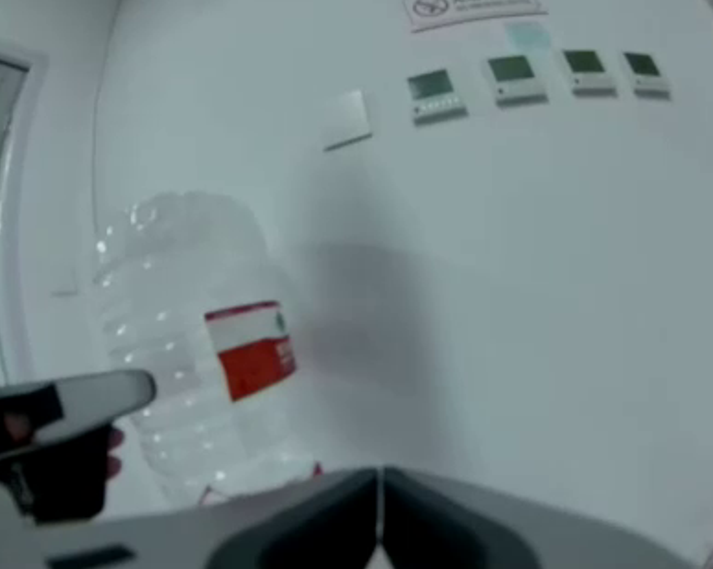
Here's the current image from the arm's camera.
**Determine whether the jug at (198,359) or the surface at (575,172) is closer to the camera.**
the jug at (198,359)

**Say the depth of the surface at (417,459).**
394 mm

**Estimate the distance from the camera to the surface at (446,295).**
397 mm

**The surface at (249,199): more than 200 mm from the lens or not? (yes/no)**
yes

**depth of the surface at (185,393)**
291 mm

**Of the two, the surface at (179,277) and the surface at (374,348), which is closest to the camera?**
the surface at (179,277)

